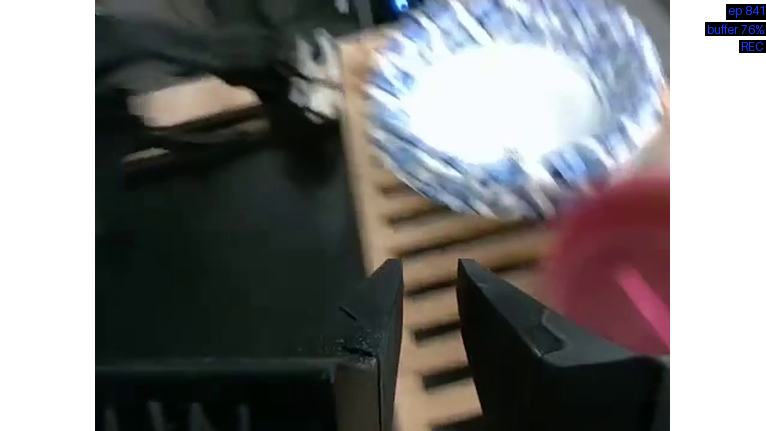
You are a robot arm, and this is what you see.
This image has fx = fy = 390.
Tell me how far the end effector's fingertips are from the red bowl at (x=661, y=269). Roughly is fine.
It's 153 mm.

